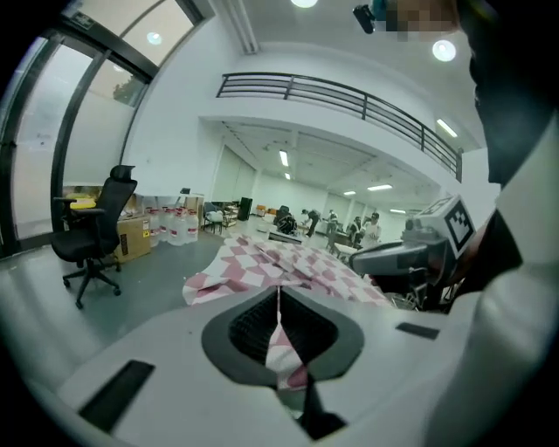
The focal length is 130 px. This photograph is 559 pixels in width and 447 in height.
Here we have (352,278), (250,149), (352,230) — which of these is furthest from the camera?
(250,149)

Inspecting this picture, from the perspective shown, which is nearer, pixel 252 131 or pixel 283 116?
pixel 283 116

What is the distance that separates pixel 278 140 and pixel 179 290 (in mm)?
3826

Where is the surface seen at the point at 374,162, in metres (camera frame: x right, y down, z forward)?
(2.241, -1.408, 2.517)

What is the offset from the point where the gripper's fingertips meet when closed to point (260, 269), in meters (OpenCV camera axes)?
(-0.073, 0.121, 0.369)

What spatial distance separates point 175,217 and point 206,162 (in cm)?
190.5

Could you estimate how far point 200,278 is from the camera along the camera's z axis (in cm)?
31.7

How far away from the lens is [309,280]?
48.7cm

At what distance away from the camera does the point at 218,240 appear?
8.761 ft

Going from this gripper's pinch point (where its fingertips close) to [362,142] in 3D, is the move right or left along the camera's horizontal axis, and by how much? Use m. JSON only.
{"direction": "right", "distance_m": 1.420}

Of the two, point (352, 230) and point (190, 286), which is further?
point (352, 230)

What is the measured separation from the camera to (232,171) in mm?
4602

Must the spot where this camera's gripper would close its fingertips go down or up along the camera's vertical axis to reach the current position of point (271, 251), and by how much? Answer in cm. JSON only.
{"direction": "down", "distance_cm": 9.4}

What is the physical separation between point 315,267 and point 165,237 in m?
2.227

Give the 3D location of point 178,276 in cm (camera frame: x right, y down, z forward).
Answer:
(-111.1, 59.7, 121.5)

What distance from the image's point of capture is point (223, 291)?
30.7cm

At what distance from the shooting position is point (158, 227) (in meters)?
1.593

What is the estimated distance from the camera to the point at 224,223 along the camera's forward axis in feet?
13.971

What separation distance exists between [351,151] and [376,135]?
0.951m

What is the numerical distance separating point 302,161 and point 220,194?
3.094m

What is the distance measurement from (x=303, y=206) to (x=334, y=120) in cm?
379.4

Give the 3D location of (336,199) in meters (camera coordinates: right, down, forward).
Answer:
(2.486, -1.003, 5.271)

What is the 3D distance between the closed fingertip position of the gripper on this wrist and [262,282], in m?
0.325

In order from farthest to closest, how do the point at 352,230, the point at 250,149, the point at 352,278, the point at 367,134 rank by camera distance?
the point at 250,149 > the point at 352,230 > the point at 367,134 > the point at 352,278

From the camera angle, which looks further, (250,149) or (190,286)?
(250,149)

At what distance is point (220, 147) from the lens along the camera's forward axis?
3.256m

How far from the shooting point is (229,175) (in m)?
4.432
